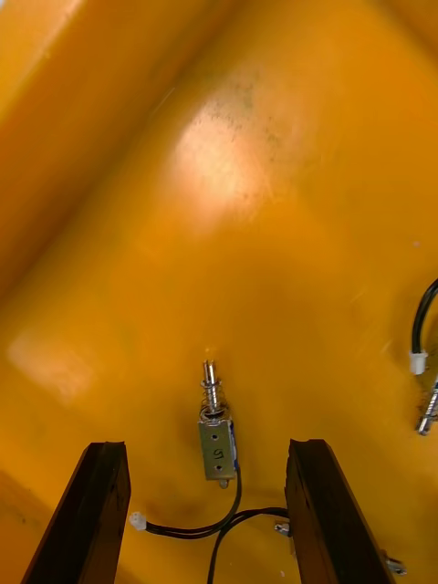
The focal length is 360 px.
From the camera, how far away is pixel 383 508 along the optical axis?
16.9 centimetres

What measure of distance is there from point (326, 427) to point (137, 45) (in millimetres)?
167

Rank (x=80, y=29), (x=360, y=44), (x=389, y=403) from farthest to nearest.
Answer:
1. (x=389, y=403)
2. (x=360, y=44)
3. (x=80, y=29)

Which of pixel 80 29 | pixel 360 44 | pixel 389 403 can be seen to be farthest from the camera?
pixel 389 403

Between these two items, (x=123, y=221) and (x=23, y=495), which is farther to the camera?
(x=23, y=495)

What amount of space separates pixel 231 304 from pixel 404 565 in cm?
15.4

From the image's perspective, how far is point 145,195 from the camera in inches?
5.95

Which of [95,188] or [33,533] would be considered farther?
[33,533]

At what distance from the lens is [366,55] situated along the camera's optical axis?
0.452 feet

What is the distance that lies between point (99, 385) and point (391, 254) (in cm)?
14.3

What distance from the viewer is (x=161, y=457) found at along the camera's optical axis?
17.2 cm

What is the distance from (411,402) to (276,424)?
6.1 centimetres

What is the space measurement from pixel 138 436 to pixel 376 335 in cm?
11.9

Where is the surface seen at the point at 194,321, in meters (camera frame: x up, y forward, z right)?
(-0.017, 0.159, -0.007)

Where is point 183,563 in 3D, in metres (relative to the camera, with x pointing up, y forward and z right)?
(-0.144, 0.181, -0.014)

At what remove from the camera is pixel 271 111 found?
0.143m

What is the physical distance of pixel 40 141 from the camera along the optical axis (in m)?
0.104

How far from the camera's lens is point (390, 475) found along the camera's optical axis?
0.165 metres

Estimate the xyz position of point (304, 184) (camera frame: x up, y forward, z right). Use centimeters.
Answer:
(4.0, 14.7, 3.9)

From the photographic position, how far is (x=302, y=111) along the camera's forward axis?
0.467 feet

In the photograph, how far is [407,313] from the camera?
15.3cm

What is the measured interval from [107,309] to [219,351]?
2.11 inches

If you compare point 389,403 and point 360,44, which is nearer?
point 360,44
